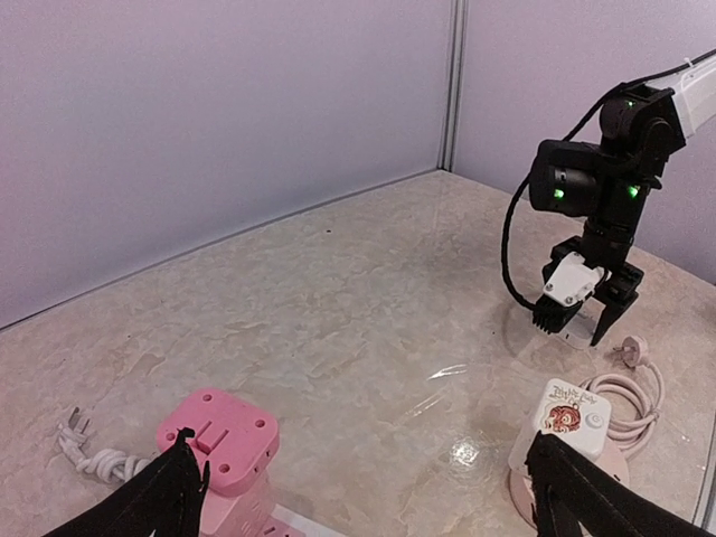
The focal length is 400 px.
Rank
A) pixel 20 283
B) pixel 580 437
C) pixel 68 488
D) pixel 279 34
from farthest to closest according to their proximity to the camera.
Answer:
pixel 279 34, pixel 20 283, pixel 68 488, pixel 580 437

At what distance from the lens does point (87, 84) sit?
0.39m

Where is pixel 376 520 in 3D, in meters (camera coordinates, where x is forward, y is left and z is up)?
(0.253, -0.013, -0.187)

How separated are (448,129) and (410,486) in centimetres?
88.4

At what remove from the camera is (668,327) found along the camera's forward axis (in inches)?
17.37

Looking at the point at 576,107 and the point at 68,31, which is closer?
the point at 68,31

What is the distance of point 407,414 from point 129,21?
57.5cm

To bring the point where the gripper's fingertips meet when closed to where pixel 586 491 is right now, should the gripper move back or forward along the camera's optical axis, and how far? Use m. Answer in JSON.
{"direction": "back", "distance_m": 0.031}

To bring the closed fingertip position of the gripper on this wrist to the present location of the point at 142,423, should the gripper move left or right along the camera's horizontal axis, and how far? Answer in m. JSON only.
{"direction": "left", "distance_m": 0.203}

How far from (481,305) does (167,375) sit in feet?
1.24

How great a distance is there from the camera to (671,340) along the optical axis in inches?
16.41

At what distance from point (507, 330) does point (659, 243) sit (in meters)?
0.53

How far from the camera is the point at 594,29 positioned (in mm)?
606

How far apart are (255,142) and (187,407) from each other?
0.50m

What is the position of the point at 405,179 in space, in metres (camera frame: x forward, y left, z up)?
(0.926, -0.110, 0.214)

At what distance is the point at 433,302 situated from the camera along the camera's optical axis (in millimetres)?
486

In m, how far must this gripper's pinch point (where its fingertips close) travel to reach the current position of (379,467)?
0.23

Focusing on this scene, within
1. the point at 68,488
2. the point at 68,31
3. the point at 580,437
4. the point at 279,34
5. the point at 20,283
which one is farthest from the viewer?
the point at 279,34

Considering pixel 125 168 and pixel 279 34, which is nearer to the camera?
pixel 125 168

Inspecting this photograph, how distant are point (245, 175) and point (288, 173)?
87 millimetres

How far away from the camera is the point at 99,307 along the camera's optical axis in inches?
17.65

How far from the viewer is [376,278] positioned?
0.53 meters

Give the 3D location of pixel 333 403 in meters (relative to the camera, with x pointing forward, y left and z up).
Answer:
(0.352, 0.024, -0.124)

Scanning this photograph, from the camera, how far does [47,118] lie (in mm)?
367

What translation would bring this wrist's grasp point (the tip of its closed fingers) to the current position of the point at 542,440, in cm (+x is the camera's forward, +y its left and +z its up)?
(-0.6, -4.6, 0.7)

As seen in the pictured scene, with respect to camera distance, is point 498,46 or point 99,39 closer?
point 99,39

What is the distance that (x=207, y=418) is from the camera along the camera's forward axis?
209 millimetres
